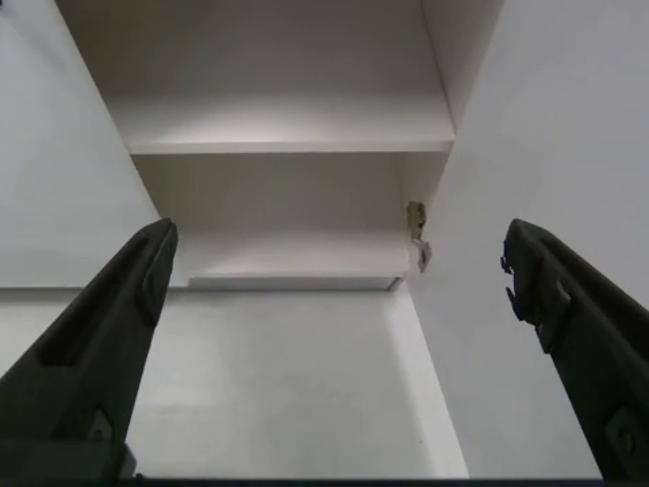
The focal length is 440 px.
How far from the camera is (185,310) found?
31.09 inches

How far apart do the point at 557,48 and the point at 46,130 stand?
461 millimetres

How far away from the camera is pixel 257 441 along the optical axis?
67.3 centimetres

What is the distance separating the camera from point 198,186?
0.79 m

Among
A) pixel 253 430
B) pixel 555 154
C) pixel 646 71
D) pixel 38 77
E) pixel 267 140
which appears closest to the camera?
pixel 646 71

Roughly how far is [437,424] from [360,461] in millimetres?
132

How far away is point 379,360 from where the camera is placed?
2.423 feet

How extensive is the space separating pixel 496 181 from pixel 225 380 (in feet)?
1.76

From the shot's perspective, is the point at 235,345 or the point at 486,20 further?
the point at 235,345

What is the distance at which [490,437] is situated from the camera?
0.48 m

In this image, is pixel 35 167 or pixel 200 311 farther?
pixel 200 311

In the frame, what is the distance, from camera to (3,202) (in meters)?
0.53

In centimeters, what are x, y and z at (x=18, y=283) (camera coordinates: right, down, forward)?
(-50.7, 6.6, 71.0)

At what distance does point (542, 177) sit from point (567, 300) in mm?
265

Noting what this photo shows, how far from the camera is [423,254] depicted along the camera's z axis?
0.61m

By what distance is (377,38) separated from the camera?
1.917 feet

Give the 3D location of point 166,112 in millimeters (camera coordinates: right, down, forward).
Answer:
(-183, -151, 504)

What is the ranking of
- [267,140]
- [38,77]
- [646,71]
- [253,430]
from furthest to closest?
1. [253,430]
2. [267,140]
3. [38,77]
4. [646,71]

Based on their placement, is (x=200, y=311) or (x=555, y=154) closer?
(x=555, y=154)

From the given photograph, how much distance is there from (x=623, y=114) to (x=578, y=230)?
8.1cm

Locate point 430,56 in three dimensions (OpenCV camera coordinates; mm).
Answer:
(133, -237, 559)

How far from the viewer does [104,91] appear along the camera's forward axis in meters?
0.52

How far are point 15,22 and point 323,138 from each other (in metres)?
0.29
